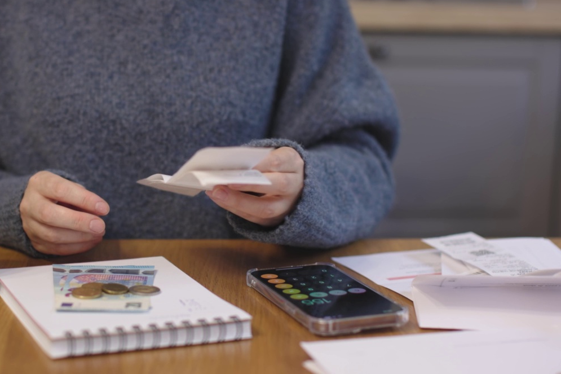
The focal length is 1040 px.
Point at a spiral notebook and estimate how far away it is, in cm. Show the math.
Pixel: (122, 328)
Endpoints: (5, 302), (250, 320)
Size in pixels = sqrt((250 - 5)**2 + (320 - 302)**2) = 246 px
Actual size ~ 19.1 cm
Distance = focal length * actual size / size in pixels = 1040 * 19.1 / 246 = 80.7 cm
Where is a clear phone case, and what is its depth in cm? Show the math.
Pixel: (324, 322)
Endpoints: (246, 281), (402, 325)
Size in pixels = sqrt((402 - 246)**2 + (325 - 281)**2) = 162 px
Actual size ~ 13.0 cm
Distance = focal length * actual size / size in pixels = 1040 * 13.0 / 162 = 83.5 cm
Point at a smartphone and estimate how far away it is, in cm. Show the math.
Pixel: (326, 299)
Endpoints: (246, 276), (406, 320)
Size in pixels = sqrt((406 - 246)**2 + (320 - 276)**2) = 166 px
Actual size ~ 13.9 cm
Distance = focal length * actual size / size in pixels = 1040 * 13.9 / 166 = 87.1 cm
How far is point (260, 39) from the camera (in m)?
1.222
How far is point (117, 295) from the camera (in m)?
0.842
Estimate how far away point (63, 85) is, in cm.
119.4
